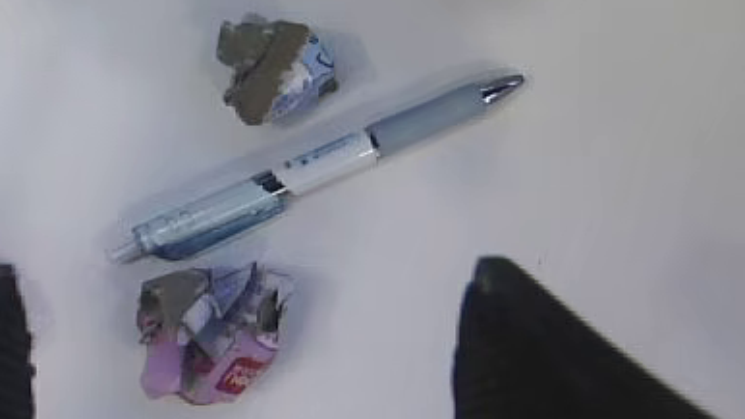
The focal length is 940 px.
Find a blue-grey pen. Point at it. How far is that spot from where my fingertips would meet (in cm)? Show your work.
Where the fingertips would meet: at (235, 287), depth ≈ 12.1 cm
Blue-grey pen: at (205, 223), depth ≈ 30.8 cm
Ahead = object depth − fingertip depth = 30.8 − 12.1 = 18.7 cm
Right of the fingertips ≈ -1.2 cm
Down from the fingertips ≈ 1.8 cm
Distance = √(ahead² + right² + down²) = √(18.7² + (-1.2)² + 1.8²) = 18.8 cm
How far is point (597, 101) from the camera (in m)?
0.320
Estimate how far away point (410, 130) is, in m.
0.310
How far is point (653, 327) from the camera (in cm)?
31.1
